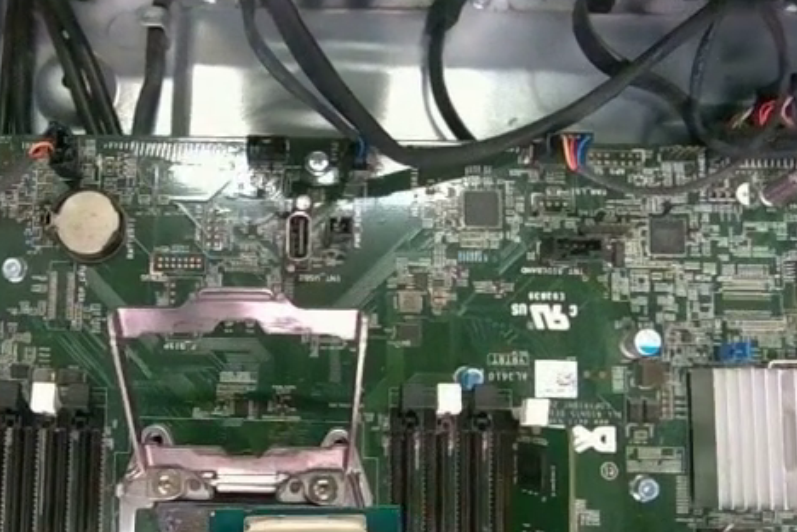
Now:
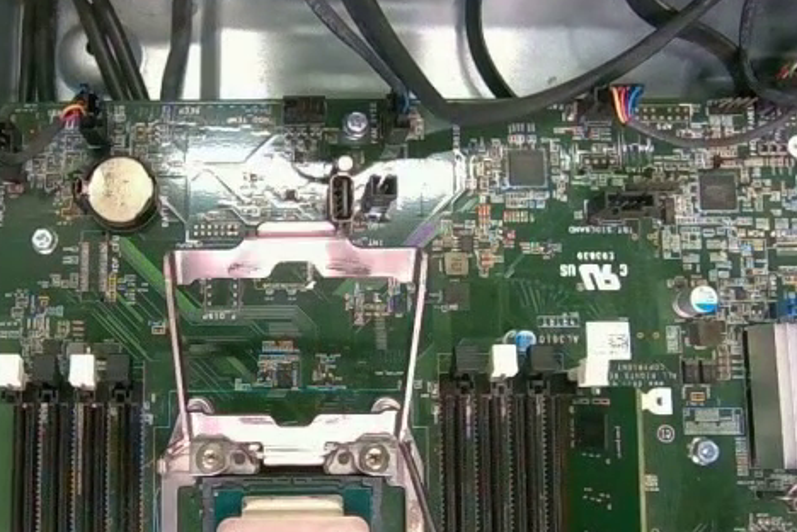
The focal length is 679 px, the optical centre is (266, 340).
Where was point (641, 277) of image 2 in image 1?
[589, 317]
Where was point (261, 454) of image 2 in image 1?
[215, 481]
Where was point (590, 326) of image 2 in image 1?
[538, 364]
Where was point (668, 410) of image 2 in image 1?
[612, 447]
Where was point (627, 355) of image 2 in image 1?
[574, 394]
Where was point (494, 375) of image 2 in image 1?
[439, 413]
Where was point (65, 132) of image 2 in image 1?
[36, 165]
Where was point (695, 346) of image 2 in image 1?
[640, 387]
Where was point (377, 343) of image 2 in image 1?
[331, 376]
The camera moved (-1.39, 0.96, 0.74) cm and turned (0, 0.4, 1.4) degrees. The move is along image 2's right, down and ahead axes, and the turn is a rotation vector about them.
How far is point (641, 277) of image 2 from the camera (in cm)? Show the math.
Match in image 1: (589, 317)
Lens distortion: small
Corrected for the turn = (589, 317) rotated by (0, -0.4, -1.4) degrees = (583, 309)
Shift in x = 583 - 641 = -58 px
Pixels from centre = 583 - 266 = 317 px
Depth = (focal length × move right - pixels from centre × move ahead) / shift = (679 × (-1.39) - 317 × 0.74) / (-58) = (-943.81 - 234.58) / (-58) = -1178.39 / (-58) = 20.3 cm
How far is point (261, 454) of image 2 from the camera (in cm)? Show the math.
Match in image 1: (215, 481)
Lens distortion: small
Corrected for the turn = (215, 481) rotated by (0, -0.4, -1.4) degrees = (214, 482)
Shift in x = 214 - 261 = -47 px
Pixels from centre = 214 - 266 = -52 px
Depth = (focal length × move right - pixels from centre × move ahead) / shift = (679 × (-1.39) - (-52) × 0.74) / (-47) = (-943.81 - (-38.48)) / (-47) = -905.33 / (-47) = 19.3 cm
